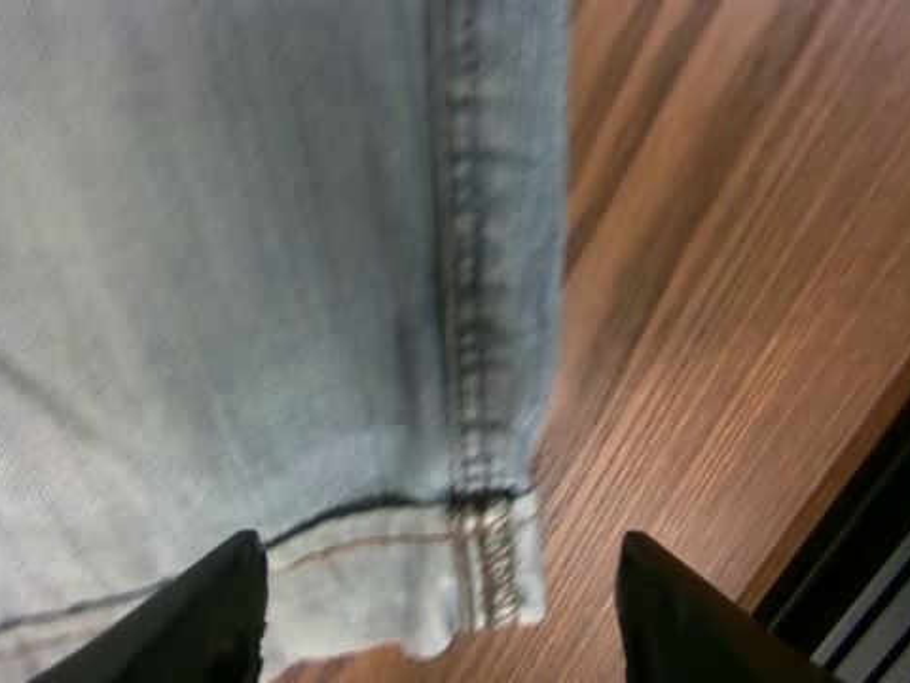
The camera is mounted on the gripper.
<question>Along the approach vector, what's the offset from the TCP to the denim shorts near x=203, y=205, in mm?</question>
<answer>Along the gripper's pointing direction, the denim shorts near x=203, y=205 lies ahead of the fingertips by 30 millimeters.</answer>
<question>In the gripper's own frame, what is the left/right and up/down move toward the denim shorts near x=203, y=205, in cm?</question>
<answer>Aligning the claw with the denim shorts near x=203, y=205 in the gripper frame takes 3.9 centimeters to the left and 4.8 centimeters up.</answer>
